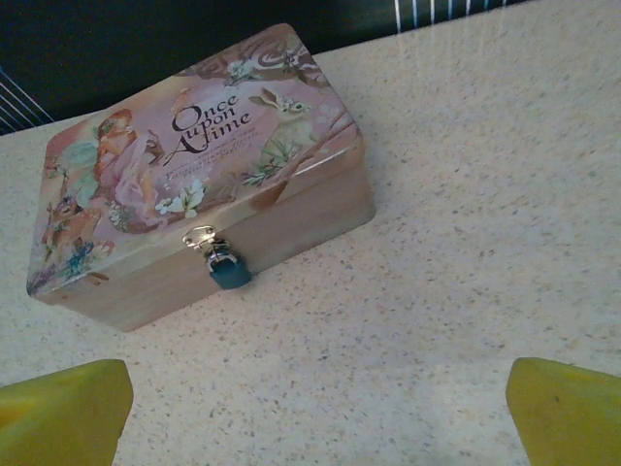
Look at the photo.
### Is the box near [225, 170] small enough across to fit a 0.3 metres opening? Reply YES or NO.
YES

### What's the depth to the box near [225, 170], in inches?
10.1 inches

